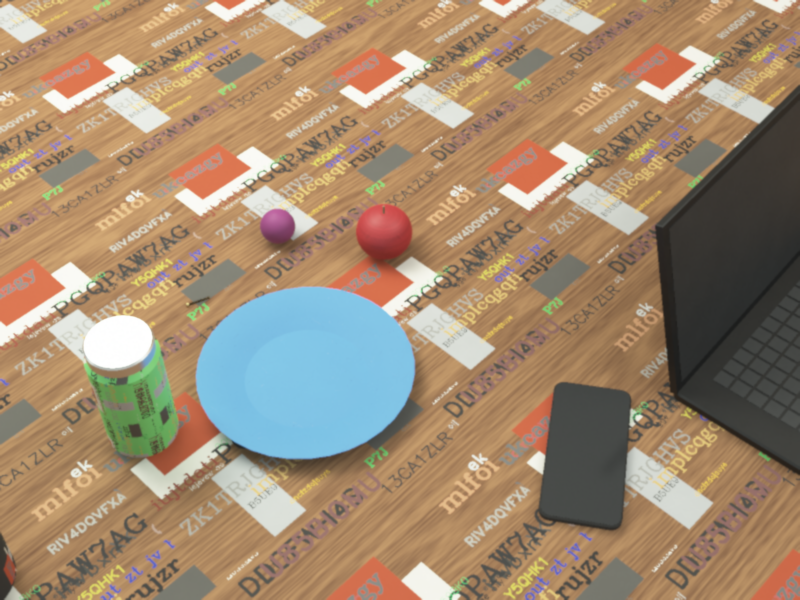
(1) Could you estimate how far the ball @ (277, 226) is from the camera? No need to be exact.
Solution: approximately 1.3 metres
(2) For this image, determine the depth of pixel (65, 342). No need to be exact.
Solution: approximately 1.2 metres
(3) How far does the phone @ (586, 456) lie from the point of view of this shot? No need to be exact.
Solution: approximately 1.1 metres
(4) Could you estimate how much farther pixel (509, 204) is from the camera than the jar @ (130, 386)? No need to be exact.
Solution: approximately 0.3 metres
(5) From the phone @ (586, 456), how far is the plate @ (305, 372)? No need to be exact.
Solution: approximately 0.3 metres
(6) What's the distance from my viewpoint to the plate @ (305, 372)? No need to be exact.
Solution: approximately 1.2 metres
(7) How far is it from the jar @ (130, 386) over to pixel (522, 495)? No need to be exact.
Solution: approximately 0.4 metres
